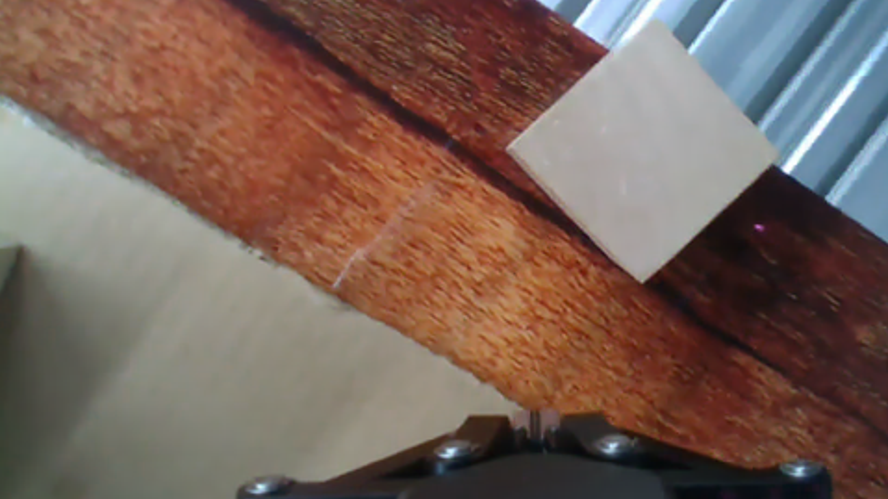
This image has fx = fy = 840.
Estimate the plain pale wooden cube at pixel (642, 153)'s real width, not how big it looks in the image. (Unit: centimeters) 6 cm
